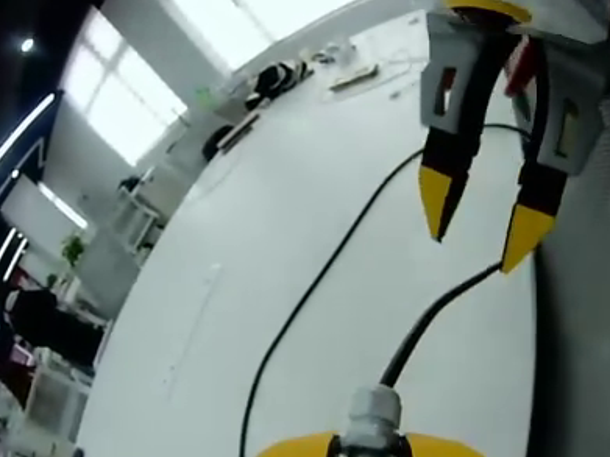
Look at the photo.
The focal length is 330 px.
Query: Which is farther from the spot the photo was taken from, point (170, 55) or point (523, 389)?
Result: point (170, 55)
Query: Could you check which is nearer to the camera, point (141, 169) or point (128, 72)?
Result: point (128, 72)
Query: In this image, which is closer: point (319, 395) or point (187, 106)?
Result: point (319, 395)
